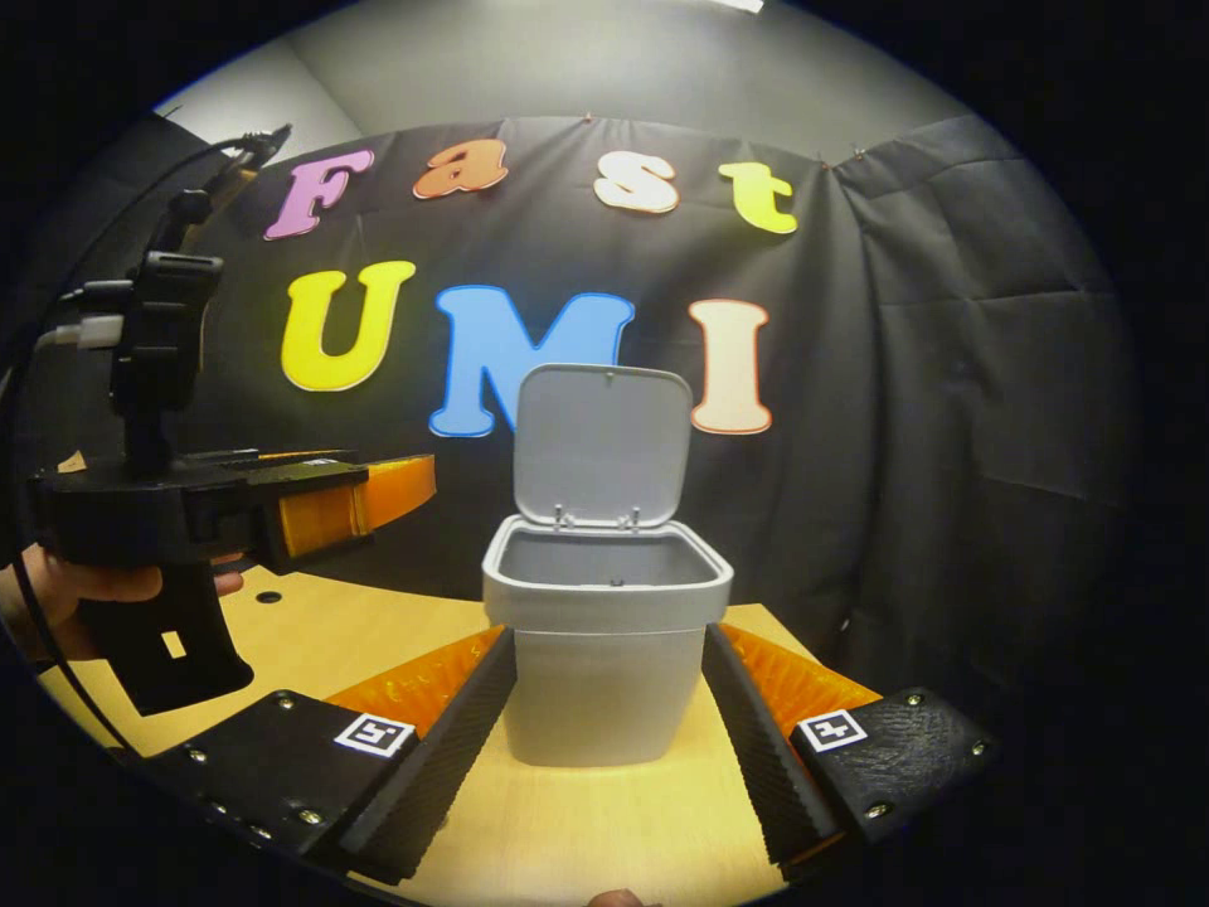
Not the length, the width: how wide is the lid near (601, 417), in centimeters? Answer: 19.9
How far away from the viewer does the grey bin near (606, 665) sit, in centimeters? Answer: 29.1
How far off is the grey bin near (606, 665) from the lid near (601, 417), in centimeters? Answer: 28.7
